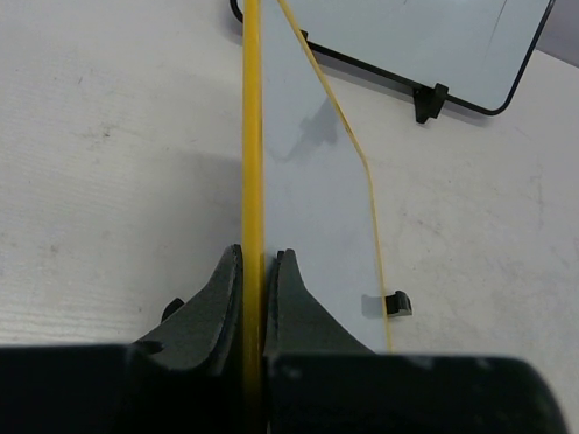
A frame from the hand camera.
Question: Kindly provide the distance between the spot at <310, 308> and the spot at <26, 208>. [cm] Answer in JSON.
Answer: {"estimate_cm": 23.8}

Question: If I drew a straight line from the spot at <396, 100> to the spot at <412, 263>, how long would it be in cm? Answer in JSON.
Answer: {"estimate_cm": 16.3}

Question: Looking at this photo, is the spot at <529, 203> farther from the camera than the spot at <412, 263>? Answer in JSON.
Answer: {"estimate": true}

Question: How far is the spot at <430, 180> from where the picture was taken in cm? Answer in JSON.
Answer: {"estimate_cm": 42.1}

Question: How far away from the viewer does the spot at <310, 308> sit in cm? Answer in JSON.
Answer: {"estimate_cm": 9.5}

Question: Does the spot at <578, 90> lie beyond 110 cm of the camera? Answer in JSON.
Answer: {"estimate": false}

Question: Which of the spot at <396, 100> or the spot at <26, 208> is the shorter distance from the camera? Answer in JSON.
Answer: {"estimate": "spot at <26, 208>"}

